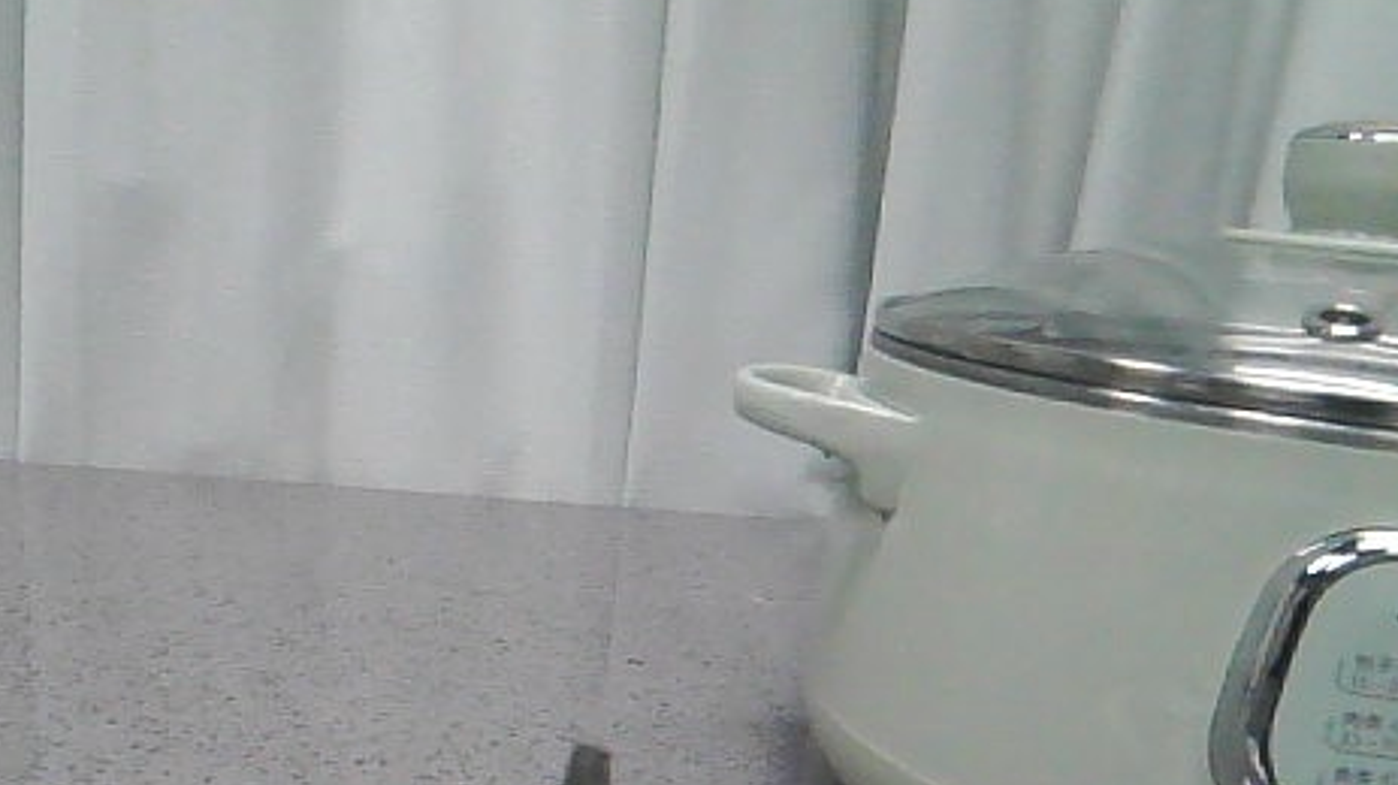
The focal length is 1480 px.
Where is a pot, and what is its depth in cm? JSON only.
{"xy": [1157, 708], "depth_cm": 31.0}
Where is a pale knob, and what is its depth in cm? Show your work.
Location: (1390, 179)
Endpoints: (1380, 238), (1391, 127)
Span in the image = √((1391 − 1380)² + (238 − 127)²) = 112 px
True span ≈ 2.6 cm
Depth = focal length × true span / span in the image = 1480 × 2.6 / 112 = 34.4 cm
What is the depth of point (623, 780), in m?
0.435
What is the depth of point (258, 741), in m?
0.441
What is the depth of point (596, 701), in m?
0.499
